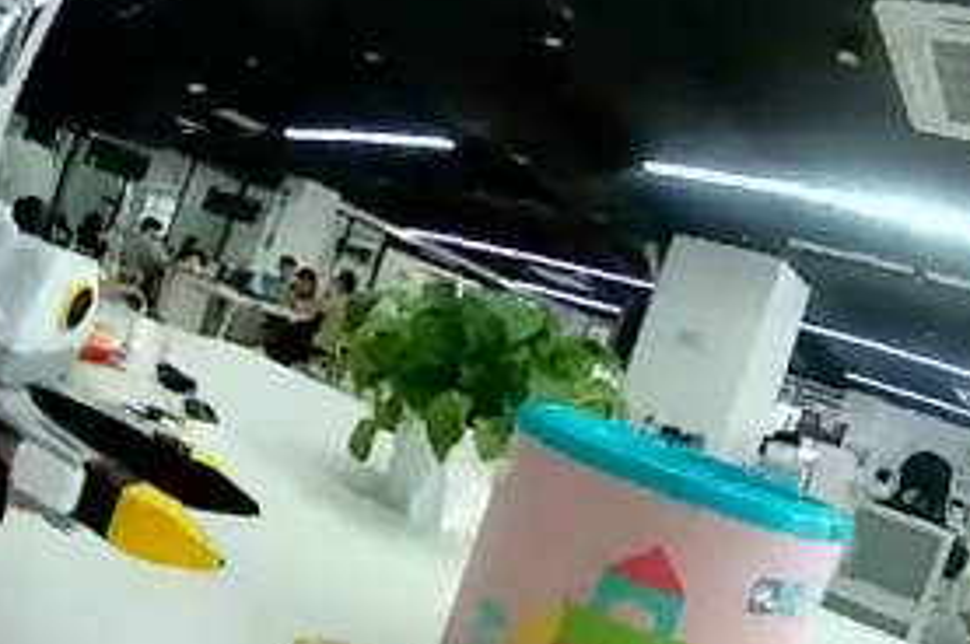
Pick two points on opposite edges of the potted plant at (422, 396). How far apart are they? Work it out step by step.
Actual span ≈ 30.3 cm
Opposite edges: (351, 438), (554, 321)
Span in pixels = √((554 − 351)² + (438 − 321)²) = 234 px
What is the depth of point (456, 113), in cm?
501.7
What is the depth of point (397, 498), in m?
0.907
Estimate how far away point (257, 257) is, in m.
5.776
